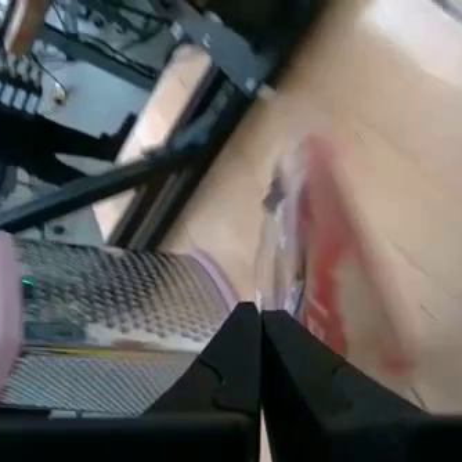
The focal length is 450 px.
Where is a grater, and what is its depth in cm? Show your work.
Location: (90, 320)
Endpoints: (38, 408), (56, 243)
Apparent size = √((56 - 38)² + (408 - 243)²) = 166 px
Actual size ≈ 11.7 cm
Distance = focal length · actual size / apparent size = 450 · 11.7 / 166 = 31.7 cm
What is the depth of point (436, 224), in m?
0.268
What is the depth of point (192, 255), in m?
0.441
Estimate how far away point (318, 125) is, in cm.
35.6
